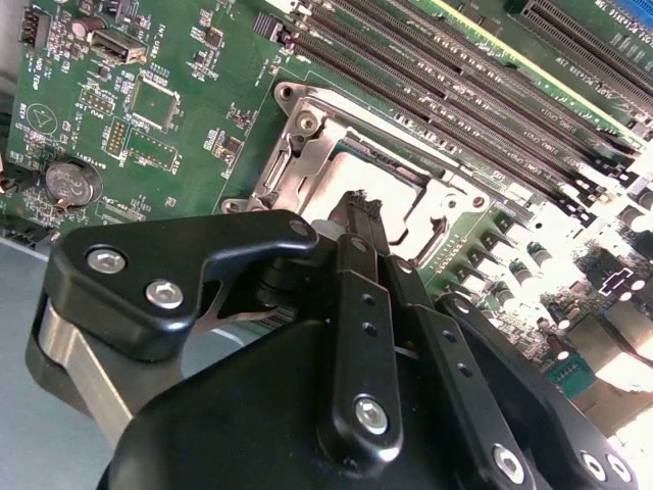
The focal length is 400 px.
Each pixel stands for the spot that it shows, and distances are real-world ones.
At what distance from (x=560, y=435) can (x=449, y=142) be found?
11.4cm

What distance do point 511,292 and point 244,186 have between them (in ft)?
0.453

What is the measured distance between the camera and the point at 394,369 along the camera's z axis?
0.075m

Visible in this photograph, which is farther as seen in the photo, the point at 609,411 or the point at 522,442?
the point at 609,411

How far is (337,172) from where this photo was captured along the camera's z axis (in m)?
0.165

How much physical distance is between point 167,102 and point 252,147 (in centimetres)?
3.7

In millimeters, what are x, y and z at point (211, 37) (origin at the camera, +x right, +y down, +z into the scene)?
(-42, -76, 149)

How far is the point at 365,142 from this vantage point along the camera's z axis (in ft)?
0.535

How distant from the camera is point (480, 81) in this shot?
15.0 cm

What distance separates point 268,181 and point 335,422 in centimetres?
12.3

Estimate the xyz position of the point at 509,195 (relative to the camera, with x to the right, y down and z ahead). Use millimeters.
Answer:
(81, -21, 176)

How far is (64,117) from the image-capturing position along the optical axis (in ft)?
0.543

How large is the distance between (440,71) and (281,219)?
0.281 feet

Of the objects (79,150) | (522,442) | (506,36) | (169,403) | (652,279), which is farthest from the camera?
(652,279)

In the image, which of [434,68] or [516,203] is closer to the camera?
[434,68]

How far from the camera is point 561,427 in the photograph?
0.084 meters

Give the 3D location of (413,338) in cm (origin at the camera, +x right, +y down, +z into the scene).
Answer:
(2.1, 2.3, 9.5)

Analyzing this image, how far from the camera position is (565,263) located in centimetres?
19.3

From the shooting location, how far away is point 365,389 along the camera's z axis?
2.66 inches

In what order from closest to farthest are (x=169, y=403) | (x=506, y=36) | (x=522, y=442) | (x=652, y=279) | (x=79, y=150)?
(x=169, y=403)
(x=522, y=442)
(x=506, y=36)
(x=79, y=150)
(x=652, y=279)

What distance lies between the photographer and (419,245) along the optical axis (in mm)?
183

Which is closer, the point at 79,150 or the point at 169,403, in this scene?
the point at 169,403
